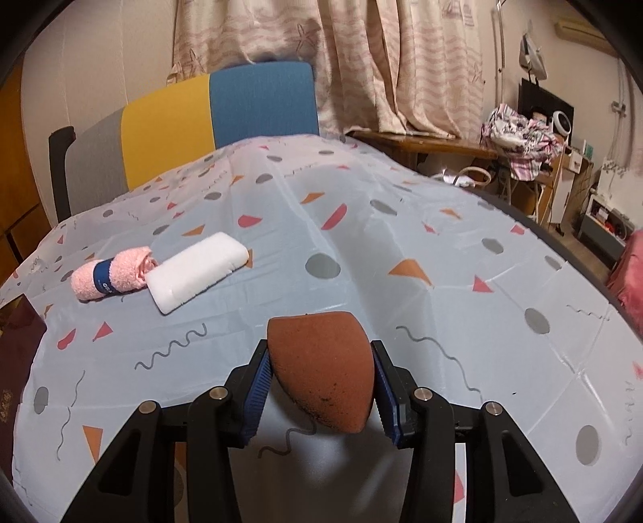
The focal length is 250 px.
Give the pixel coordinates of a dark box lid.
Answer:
[16, 354]

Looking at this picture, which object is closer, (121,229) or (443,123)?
(121,229)

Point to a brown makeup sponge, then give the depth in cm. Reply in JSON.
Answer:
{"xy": [322, 362], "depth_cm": 9.7}

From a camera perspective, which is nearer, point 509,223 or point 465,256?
point 465,256

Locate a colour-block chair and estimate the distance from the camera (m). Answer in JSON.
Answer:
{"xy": [201, 117], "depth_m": 0.651}

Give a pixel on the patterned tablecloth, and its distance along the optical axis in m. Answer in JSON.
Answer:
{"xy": [362, 250], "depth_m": 0.212}

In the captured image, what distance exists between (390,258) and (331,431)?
131 millimetres

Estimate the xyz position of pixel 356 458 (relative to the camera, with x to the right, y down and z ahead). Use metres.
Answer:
(0.018, 0.088, 0.098)

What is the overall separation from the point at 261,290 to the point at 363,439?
139 millimetres

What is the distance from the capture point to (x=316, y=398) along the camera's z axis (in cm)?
9.4

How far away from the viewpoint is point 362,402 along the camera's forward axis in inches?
3.62

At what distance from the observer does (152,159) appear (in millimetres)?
666

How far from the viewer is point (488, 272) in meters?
0.201

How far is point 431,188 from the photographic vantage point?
37.2 cm

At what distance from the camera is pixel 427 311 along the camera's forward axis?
0.140 m

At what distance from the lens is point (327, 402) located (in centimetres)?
9.3

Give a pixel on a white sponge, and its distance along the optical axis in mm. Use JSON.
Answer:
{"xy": [197, 270], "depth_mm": 201}

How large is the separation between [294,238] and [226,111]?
745 mm

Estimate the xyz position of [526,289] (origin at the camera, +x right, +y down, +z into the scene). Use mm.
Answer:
(203, 8, 180)

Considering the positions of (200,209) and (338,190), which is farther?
(200,209)

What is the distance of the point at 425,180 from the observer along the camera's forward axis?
0.421 meters

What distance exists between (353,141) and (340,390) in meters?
0.779

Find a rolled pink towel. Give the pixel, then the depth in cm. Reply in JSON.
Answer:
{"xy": [113, 274], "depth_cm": 18.9}
